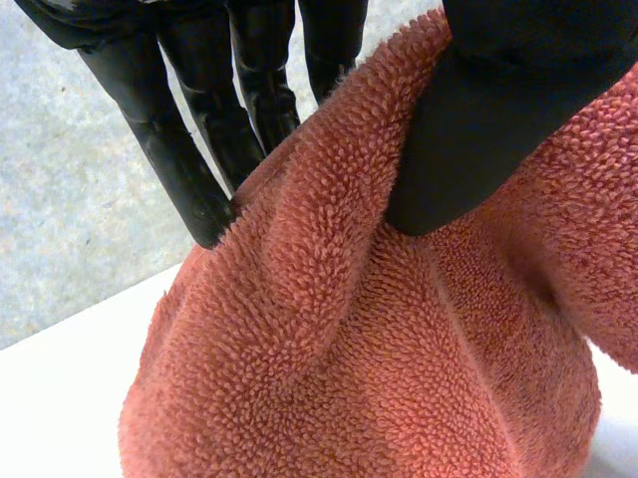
> How far away from the viewer does point column 124, row 250 sit?
25.8 inches
> Of point column 50, row 379 and point column 60, row 329, which sits deeper in the scene?
point column 60, row 329
> Which is nearer to us in this shot, point column 282, row 120 or point column 3, row 129?
point column 282, row 120
> What is the depth value of point column 48, row 41?
21.5 inches
> i need the depth for point column 82, row 360
20.0 inches
> how far is it point column 50, row 379 to point column 124, row 250
9.0 inches
> Kindly provide the distance between point column 3, row 129 and point column 60, row 329.
11.8 inches
